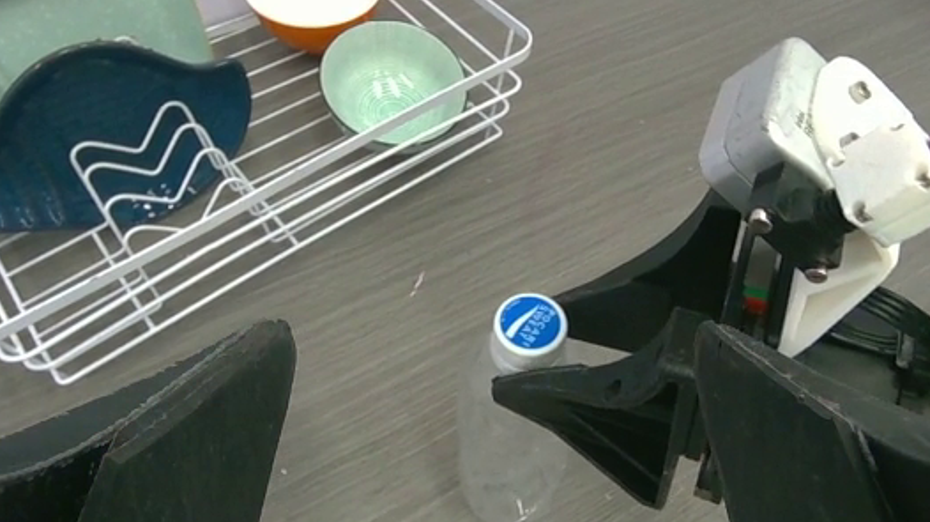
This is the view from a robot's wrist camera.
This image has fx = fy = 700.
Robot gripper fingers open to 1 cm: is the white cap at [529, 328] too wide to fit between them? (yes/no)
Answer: Yes
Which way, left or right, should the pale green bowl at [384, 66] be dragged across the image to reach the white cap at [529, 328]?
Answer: Right
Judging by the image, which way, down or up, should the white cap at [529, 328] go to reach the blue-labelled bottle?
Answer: Down
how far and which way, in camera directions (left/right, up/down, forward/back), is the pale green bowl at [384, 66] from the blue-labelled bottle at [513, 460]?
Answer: Left 10.0 cm / up 25.4 cm / forward 18.6 cm
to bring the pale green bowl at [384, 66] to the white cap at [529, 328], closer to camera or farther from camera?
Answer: Closer
